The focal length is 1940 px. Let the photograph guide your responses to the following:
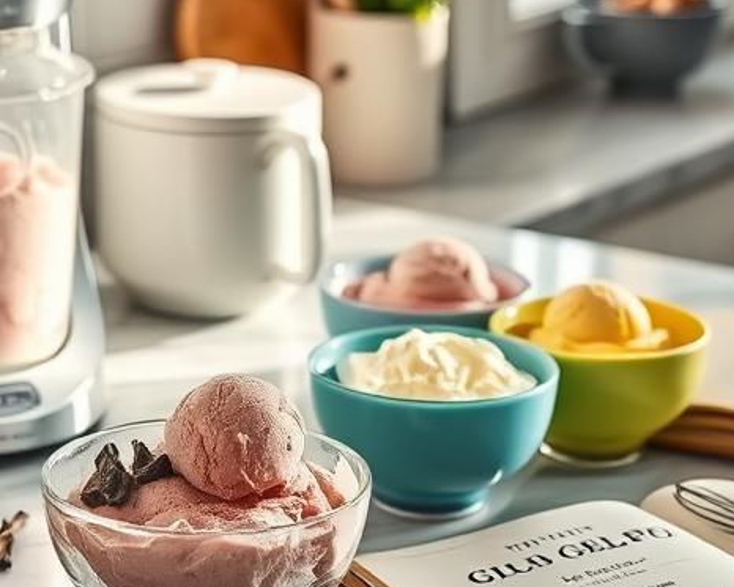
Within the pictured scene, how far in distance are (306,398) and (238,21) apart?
0.58 metres

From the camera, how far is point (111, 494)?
1008 millimetres

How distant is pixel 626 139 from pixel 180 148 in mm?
816

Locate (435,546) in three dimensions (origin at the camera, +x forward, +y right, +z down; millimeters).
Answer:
(1153, 40, 149)

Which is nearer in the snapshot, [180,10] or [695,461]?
[695,461]

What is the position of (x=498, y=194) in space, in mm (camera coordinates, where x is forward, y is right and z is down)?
(1966, 133, -101)

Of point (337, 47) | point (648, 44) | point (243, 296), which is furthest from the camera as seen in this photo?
point (648, 44)

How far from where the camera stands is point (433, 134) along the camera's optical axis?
1.99 m

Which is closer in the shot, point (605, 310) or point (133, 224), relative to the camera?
point (605, 310)

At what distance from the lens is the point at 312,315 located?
5.22 ft

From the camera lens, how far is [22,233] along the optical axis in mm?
1280

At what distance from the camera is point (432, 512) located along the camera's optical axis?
4.00 ft

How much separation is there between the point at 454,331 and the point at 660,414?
15cm

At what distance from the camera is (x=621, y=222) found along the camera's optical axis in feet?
6.91

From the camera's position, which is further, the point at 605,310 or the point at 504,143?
the point at 504,143

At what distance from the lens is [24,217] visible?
1.28 metres

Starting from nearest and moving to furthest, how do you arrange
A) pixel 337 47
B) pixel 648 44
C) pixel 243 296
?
pixel 243 296, pixel 337 47, pixel 648 44

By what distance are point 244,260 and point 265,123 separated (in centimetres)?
11

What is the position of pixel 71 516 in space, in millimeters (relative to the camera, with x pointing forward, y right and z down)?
(975, -148, 112)

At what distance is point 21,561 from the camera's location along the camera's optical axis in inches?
45.2

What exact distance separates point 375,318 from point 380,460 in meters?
0.20

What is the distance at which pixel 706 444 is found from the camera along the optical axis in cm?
133

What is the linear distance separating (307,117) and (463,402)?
17.9 inches
